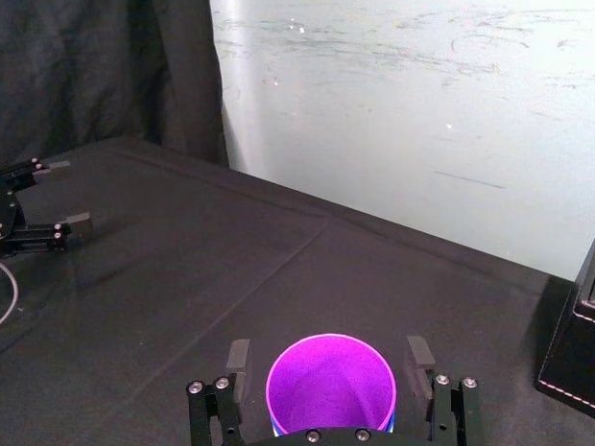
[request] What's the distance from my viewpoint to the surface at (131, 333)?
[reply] 0.360 meters
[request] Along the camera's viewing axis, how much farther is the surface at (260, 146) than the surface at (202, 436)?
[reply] 0.855 meters
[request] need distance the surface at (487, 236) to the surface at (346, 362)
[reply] 0.580 meters
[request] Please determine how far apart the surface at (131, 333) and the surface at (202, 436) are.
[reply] 0.259 meters
